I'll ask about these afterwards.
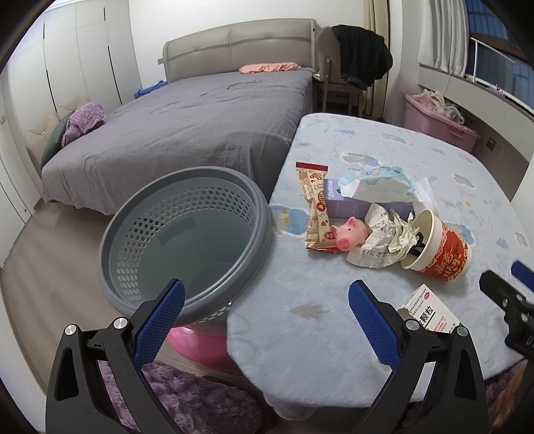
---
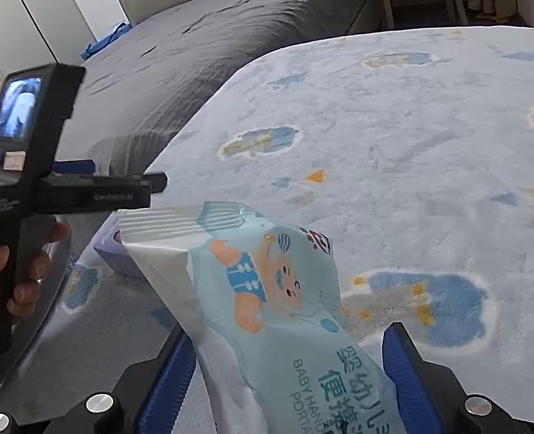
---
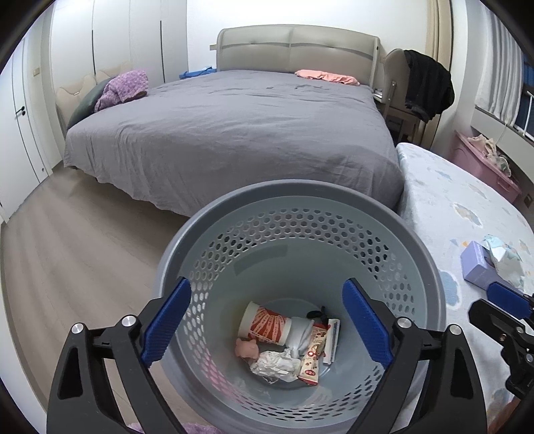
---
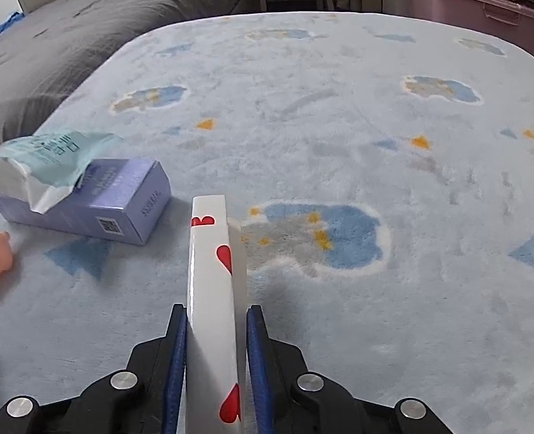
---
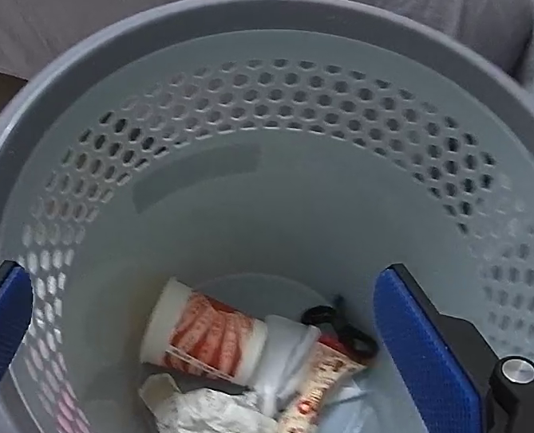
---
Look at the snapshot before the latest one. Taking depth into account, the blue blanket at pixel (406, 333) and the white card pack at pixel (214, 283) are 0.095 m apart.
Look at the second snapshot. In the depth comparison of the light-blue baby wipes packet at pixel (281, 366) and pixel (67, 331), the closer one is the light-blue baby wipes packet at pixel (281, 366).
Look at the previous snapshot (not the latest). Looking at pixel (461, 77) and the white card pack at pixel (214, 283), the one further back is pixel (461, 77).
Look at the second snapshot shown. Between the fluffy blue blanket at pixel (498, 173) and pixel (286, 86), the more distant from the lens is pixel (286, 86).
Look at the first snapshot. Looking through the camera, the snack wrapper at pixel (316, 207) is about 0.229 m away.
